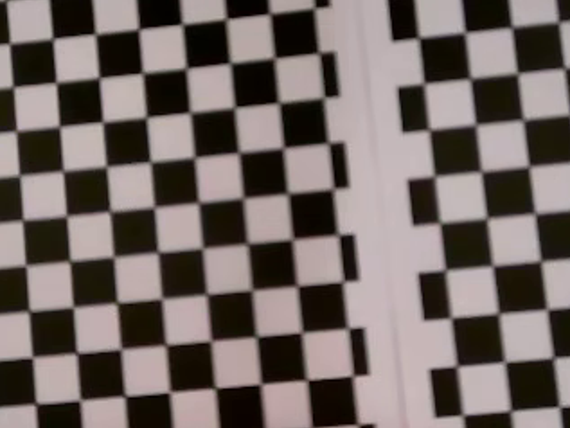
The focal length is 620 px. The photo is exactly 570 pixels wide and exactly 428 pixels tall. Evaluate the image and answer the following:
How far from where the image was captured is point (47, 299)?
0.093 metres

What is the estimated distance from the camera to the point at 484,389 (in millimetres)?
92

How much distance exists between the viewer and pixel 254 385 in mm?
93

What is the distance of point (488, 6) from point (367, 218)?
35mm

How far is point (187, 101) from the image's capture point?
9.1cm

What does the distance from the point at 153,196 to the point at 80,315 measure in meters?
0.020

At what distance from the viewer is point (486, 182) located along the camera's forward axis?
9.0cm

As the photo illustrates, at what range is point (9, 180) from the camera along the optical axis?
92 mm

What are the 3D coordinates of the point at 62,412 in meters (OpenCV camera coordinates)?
(-0.032, 0.029, 0.094)

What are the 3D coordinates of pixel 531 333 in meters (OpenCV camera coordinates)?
(0.035, 0.017, 0.091)

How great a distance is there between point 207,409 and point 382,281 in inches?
1.23

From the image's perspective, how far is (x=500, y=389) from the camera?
92mm

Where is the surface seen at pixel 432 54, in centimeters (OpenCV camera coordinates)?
(2.1, -2.3, 8.9)

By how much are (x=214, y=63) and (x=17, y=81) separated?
0.029 m

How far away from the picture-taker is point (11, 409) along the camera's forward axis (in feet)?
0.309

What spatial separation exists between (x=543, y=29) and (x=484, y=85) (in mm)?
12

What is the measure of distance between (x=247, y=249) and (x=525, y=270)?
40 mm

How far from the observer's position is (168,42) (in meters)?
0.090
